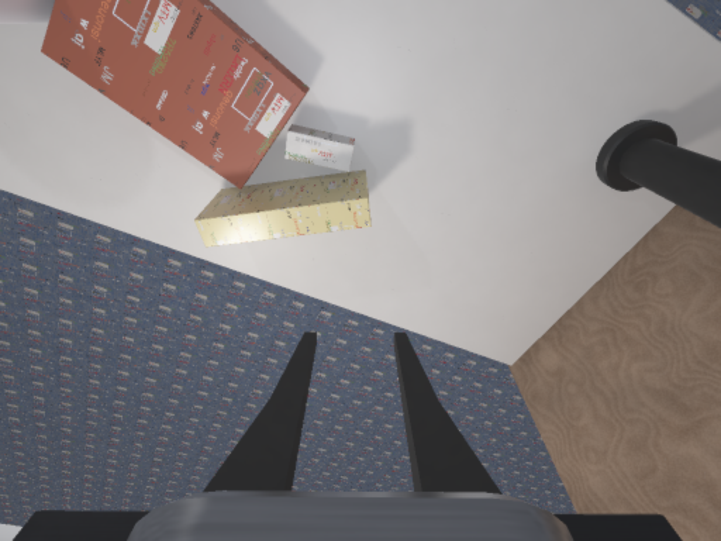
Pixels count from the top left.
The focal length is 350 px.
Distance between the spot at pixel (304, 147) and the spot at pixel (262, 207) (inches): 3.6 inches
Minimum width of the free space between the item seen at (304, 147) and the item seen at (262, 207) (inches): 0.4 inches
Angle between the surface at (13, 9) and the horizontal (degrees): 88 degrees
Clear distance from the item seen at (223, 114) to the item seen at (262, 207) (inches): 0.4 inches
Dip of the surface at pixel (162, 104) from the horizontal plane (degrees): 0 degrees
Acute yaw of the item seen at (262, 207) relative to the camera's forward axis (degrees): 84 degrees
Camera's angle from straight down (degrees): 34 degrees
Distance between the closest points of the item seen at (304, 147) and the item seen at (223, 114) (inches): 0.2 inches
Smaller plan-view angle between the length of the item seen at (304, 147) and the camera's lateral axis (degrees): 12 degrees
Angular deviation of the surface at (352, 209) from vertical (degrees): 90 degrees
